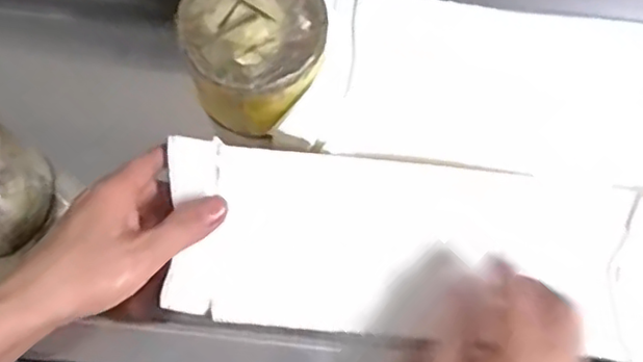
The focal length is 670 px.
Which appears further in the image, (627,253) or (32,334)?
(627,253)

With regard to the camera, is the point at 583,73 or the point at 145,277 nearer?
the point at 145,277

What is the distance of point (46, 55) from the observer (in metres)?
0.966

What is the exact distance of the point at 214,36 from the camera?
425 mm

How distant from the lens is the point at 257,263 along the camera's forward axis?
439 millimetres

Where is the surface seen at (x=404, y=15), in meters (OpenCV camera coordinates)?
(0.057, -0.114, 0.468)

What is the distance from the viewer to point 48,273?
363mm

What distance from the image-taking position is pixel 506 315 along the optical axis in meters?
0.380

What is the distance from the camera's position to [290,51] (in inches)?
16.77

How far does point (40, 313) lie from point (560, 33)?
14.76 inches

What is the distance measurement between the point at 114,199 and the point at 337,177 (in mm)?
145

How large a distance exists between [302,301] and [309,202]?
6.6 centimetres

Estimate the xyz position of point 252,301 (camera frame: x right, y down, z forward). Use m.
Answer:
(-0.046, 0.079, 0.433)

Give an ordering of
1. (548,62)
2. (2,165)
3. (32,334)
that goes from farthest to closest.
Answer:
(548,62), (2,165), (32,334)

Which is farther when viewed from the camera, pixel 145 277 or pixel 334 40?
pixel 334 40

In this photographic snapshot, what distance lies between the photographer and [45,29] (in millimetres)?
926

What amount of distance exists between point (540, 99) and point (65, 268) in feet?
1.049

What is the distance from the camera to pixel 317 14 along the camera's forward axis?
43.0 cm

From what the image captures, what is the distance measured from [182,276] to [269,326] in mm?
65

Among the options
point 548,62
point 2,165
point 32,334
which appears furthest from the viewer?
point 548,62

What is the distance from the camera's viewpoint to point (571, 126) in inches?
17.79

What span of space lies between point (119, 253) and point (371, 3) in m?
0.240

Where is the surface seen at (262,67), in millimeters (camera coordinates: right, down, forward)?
(-37, -71, 422)
